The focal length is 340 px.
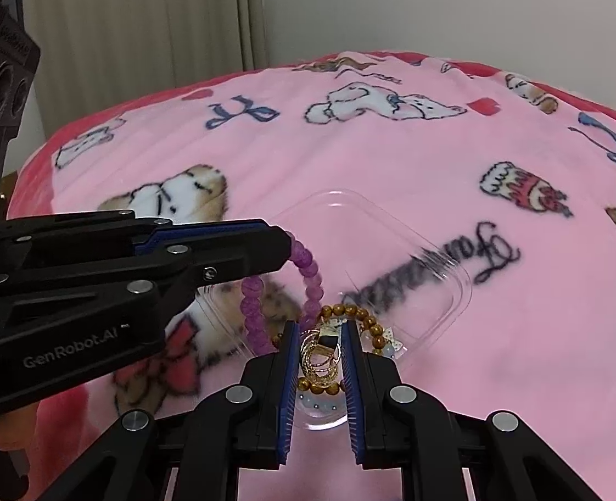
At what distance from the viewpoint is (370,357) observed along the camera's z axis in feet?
0.317

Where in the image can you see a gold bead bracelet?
(359, 318)

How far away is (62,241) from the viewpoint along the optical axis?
111mm

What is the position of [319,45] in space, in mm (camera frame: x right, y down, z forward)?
(56, -1115, 1599)

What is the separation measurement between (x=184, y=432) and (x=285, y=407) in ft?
0.089

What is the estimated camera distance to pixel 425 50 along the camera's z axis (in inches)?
46.14

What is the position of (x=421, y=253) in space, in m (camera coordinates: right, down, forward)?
(0.087, 0.002, 0.250)

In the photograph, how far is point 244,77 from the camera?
767 mm

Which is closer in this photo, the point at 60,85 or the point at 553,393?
the point at 553,393

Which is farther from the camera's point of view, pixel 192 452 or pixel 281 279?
pixel 281 279

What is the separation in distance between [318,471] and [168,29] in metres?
1.980

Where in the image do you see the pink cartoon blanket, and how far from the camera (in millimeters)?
[513, 395], 155 millimeters

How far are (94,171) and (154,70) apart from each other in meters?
1.500

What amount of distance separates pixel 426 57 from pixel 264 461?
1175 mm

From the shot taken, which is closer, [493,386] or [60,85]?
[493,386]

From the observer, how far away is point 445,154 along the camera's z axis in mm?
378

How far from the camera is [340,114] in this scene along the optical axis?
19.39 inches

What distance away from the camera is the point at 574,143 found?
41.0 centimetres

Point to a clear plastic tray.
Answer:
(441, 285)

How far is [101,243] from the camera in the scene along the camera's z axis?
121 millimetres
